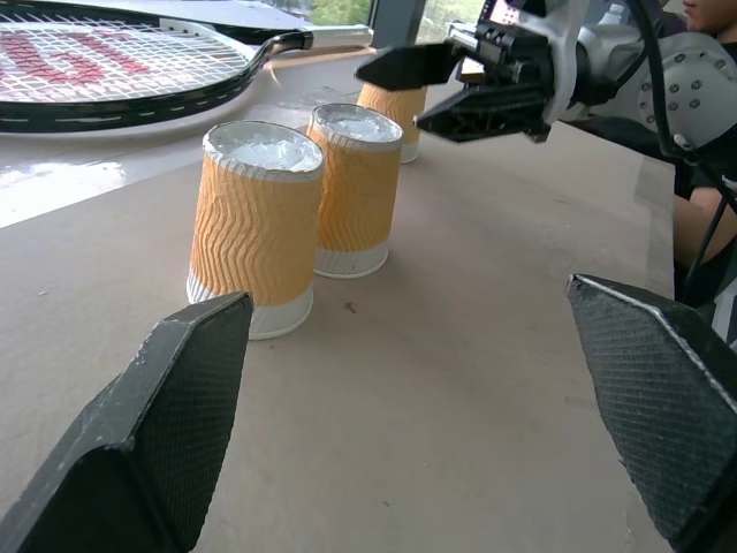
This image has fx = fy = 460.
The distance between the lens and the spot at x=255, y=33 is 56.8 centimeters.
The range from the camera to the spot at x=143, y=316 is 20.7 centimeters.
In the real scene, the spot at x=220, y=30 and the spot at x=191, y=74 are separated by 14.8 centimeters, point to point.
In the real scene, the spot at x=602, y=323 and the spot at x=491, y=418 are separated by 14.1 centimeters, point to point.
In camera coordinates, the spot at x=191, y=74 has a depth of 43.2 centimeters.
